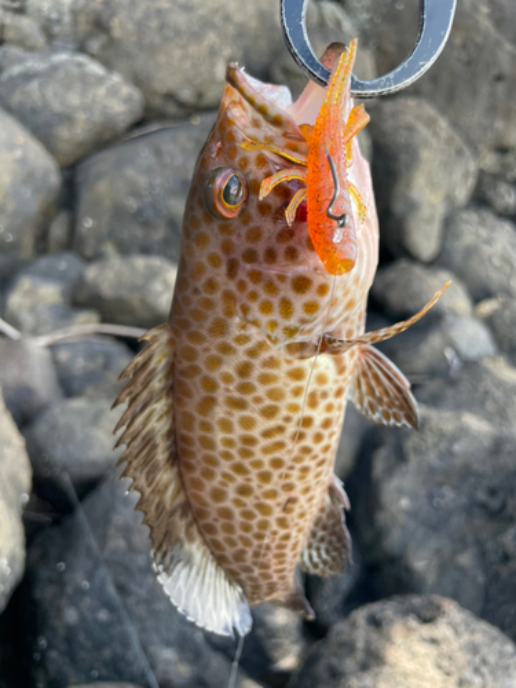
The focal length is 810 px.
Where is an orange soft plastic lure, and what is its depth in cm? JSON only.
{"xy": [319, 174], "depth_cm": 24.2}
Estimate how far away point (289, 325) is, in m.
0.286
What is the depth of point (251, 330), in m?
0.295
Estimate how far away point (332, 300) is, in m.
0.284
